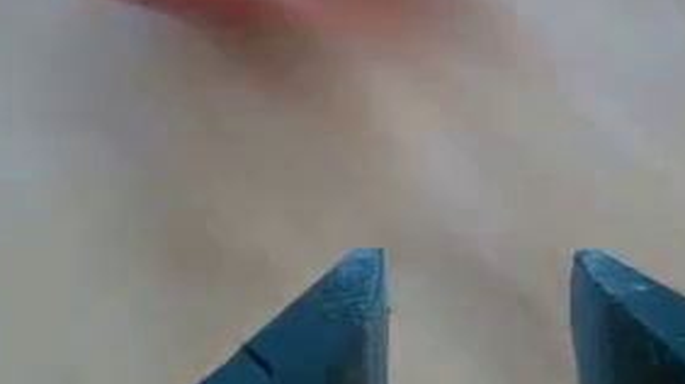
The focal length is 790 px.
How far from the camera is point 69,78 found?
1.325 feet

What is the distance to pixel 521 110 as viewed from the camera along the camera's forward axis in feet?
0.880

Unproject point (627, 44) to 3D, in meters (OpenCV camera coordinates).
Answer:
(0.095, -0.049, 0.252)

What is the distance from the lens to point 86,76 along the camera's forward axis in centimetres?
39.8

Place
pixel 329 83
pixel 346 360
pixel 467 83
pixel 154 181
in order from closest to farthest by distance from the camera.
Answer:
pixel 346 360 → pixel 467 83 → pixel 329 83 → pixel 154 181

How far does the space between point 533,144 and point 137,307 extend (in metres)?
0.182

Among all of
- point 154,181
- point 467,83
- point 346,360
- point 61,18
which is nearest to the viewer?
point 346,360

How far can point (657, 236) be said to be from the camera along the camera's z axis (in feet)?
0.769

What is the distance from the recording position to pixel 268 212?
318 millimetres

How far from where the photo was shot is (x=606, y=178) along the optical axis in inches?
9.73

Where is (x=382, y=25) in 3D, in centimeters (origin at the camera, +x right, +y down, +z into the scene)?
(1.6, -6.6, 30.8)

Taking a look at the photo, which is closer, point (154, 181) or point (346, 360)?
point (346, 360)

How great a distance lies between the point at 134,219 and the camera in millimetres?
356

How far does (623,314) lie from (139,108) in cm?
31.8

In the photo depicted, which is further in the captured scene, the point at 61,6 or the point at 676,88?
the point at 61,6

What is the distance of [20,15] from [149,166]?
5.81 inches

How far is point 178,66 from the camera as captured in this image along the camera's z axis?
14.35 inches

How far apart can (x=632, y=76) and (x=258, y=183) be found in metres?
0.152

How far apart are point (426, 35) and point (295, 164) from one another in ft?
0.237

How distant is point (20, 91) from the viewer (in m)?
0.424

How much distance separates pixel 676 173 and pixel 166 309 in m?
0.208

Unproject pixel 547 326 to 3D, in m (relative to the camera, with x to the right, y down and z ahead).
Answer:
(0.065, 0.042, 0.247)
